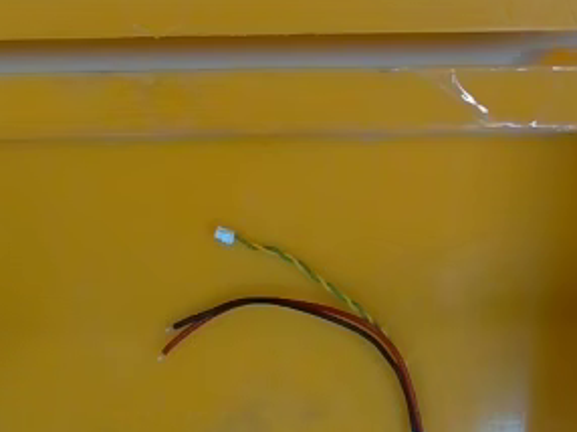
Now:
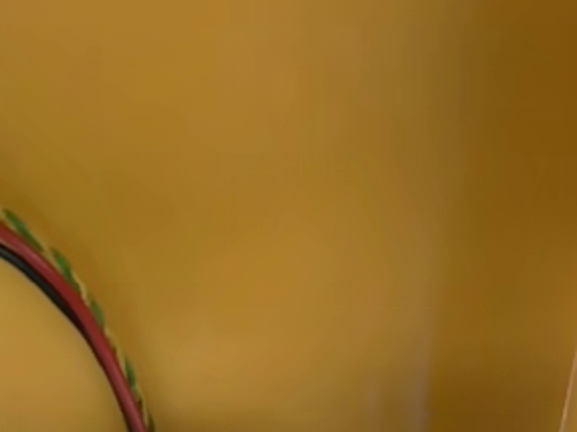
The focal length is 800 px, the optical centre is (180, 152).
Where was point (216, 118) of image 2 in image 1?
[463, 273]
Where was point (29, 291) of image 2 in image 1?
[372, 351]
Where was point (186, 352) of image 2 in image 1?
[441, 379]
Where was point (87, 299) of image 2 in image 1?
[399, 354]
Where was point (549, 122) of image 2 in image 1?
out of view
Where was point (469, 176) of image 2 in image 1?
[570, 295]
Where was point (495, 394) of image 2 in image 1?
out of view
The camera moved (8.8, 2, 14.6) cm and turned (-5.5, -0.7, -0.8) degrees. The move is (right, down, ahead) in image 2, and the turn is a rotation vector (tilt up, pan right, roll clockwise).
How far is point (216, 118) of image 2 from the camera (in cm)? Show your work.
In image 1: (463, 273)
Lens distortion: small
Without the rotation = (463, 273) rotated by (5.5, 0.7, 0.8) degrees = (470, 200)
Shift in x = 470 - 216 = 254 px
Pixels from centre = 470 - 180 = 290 px
Depth = (focal length · move right - pixels from centre · move ahead) / shift = (800 · 8.8 - 290 · 14.6) / 254 = (7040 - 4234) / 254 = 2806 / 254 = 11.0 cm
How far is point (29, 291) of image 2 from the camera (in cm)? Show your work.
In image 1: (372, 351)
Lens distortion: small
Without the rotation = (372, 351) rotated by (5.5, 0.7, 0.8) degrees = (376, 274)
Shift in x = 376 - 29 = 347 px
Pixels from centre = 376 - 180 = 196 px
Depth = (focal length · move right - pixels from centre · move ahead) / shift = (800 · 8.8 - 196 · 14.6) / 347 = (7040 - 2861.6) / 347 = 4178.4 / 347 = 12.0 cm
